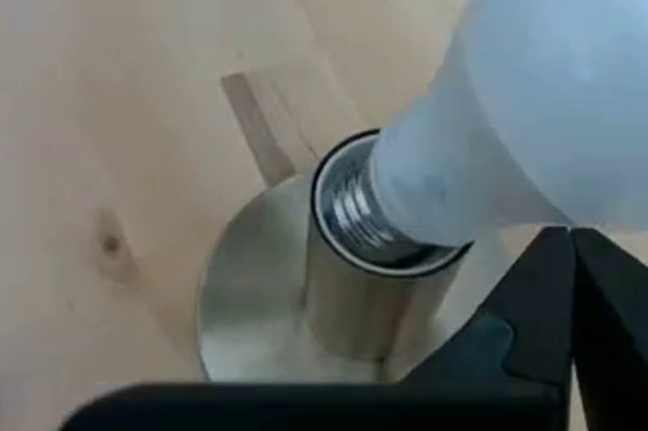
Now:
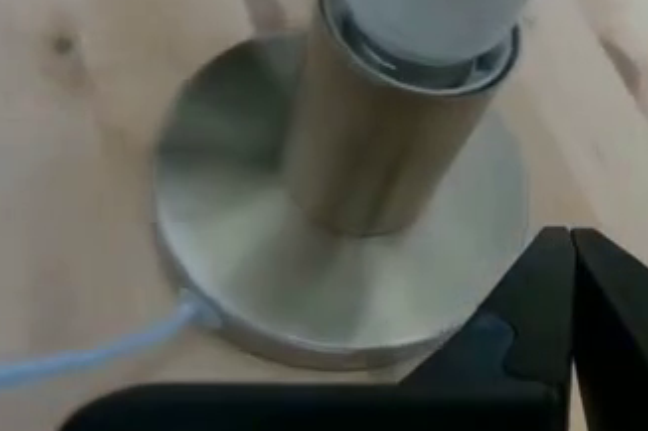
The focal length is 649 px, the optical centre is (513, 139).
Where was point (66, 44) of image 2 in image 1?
[114, 242]
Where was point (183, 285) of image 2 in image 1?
out of view
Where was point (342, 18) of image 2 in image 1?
[346, 240]
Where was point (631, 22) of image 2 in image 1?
hidden
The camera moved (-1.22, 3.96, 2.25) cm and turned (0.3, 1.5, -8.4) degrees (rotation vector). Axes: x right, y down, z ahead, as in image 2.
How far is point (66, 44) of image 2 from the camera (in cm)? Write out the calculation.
In image 1: (114, 242)
Lens distortion: small
With the camera's turn undone = (114, 242) rotated by (-0.3, -1.5, 8.4) degrees = (79, 186)
Shift in y = 186 - 44 = 142 px
Pixels from centre = 186 - 139 = 47 px
Depth = (focal length * move down - pixels from centre * move ahead) / shift = (649 * 3.96 - 47 * 2.25) / 142 = (2570.04 - 105.75) / 142 = 2464.29 / 142 = 17.4 cm
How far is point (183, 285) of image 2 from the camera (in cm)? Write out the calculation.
In image 1: out of view, so can't triangulate
Estimated depth: about 15.2 cm
